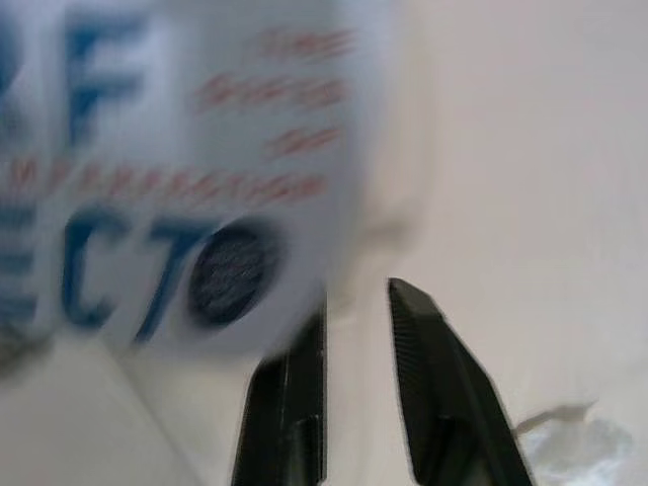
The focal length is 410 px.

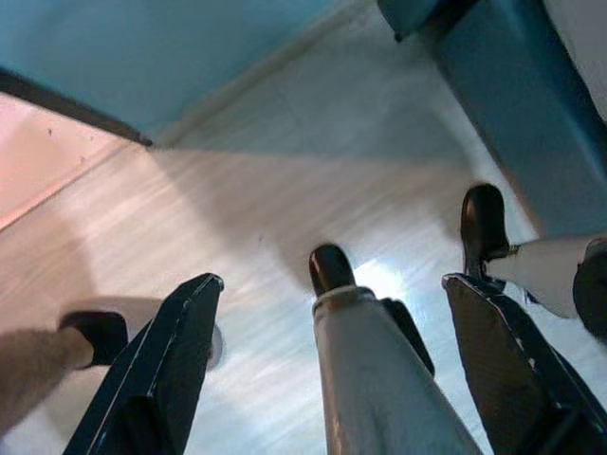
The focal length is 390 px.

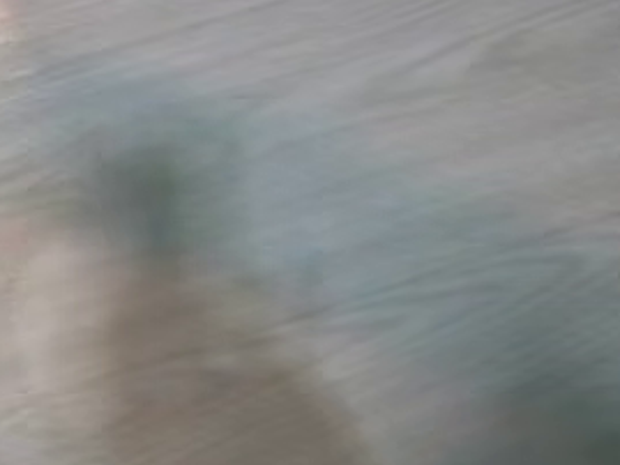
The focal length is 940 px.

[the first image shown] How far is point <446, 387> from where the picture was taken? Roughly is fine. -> 0.07 m
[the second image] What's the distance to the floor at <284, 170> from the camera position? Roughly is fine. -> 0.63 m
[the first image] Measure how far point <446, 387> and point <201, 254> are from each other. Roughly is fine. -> 0.05 m
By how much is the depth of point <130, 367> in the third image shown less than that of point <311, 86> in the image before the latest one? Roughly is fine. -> 0.09 m
